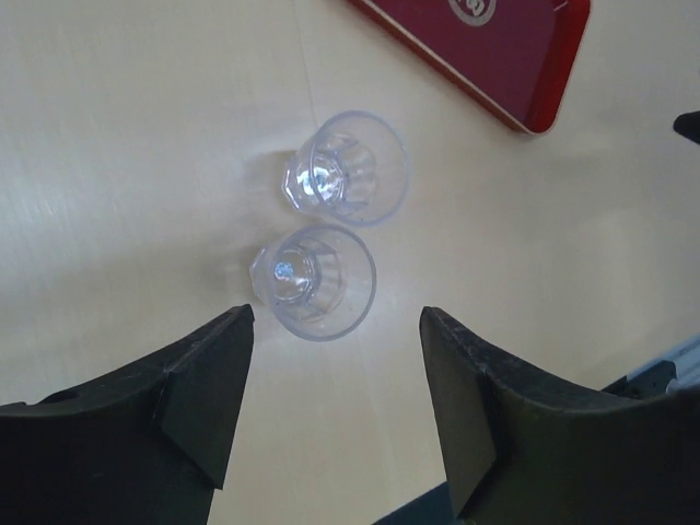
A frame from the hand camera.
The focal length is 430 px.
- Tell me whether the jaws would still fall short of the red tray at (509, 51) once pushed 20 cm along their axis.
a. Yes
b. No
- a. Yes
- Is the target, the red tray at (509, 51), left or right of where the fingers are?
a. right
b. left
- a. right
